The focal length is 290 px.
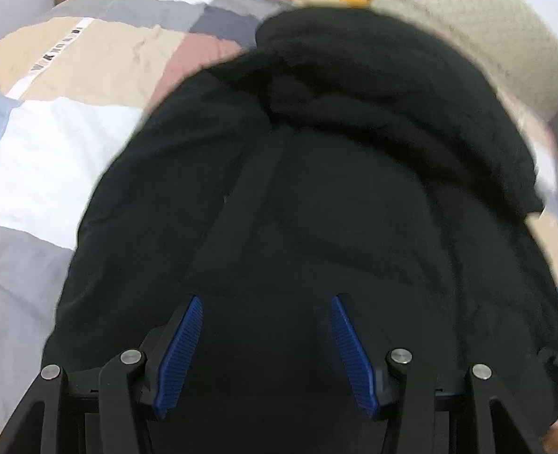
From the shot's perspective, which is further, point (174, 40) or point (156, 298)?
point (174, 40)

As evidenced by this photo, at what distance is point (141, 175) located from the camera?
0.600 feet

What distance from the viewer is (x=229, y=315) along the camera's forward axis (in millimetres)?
154

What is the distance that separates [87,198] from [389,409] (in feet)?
0.842

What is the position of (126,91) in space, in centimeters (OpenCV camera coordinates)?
(-17.8, -16.0, 27.8)

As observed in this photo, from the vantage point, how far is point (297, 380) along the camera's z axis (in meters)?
0.145

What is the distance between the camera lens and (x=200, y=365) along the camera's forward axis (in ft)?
0.448

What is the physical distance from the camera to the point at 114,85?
10.94 inches

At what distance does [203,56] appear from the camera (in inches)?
14.19

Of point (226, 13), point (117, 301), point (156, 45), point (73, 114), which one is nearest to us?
point (117, 301)

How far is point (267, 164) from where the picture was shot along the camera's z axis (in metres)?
0.231

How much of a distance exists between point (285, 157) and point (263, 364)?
6.54 inches

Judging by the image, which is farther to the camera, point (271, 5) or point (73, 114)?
point (271, 5)

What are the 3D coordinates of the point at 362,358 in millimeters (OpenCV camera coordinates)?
(26, 40, 80)

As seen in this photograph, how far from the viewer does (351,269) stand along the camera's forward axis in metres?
0.196

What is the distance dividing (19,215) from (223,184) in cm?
19.5

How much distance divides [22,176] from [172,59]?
255 millimetres

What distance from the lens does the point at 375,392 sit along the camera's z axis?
2.61 inches

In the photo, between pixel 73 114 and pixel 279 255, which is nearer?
pixel 279 255

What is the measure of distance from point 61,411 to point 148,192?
154 millimetres

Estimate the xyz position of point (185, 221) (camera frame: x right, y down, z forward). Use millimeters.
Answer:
(-60, -3, 179)

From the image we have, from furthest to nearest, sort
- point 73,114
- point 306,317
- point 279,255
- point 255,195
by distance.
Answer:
1. point 73,114
2. point 255,195
3. point 279,255
4. point 306,317

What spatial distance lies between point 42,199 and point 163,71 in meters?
0.225
